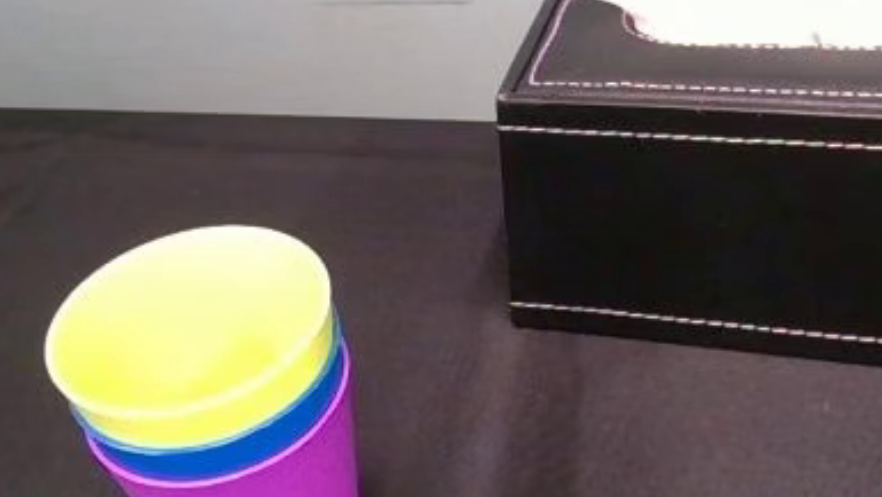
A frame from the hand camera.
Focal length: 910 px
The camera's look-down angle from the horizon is 36°.
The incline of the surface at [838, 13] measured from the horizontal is 45°.
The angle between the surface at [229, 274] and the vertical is 9°.
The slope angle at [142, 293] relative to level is 80°.
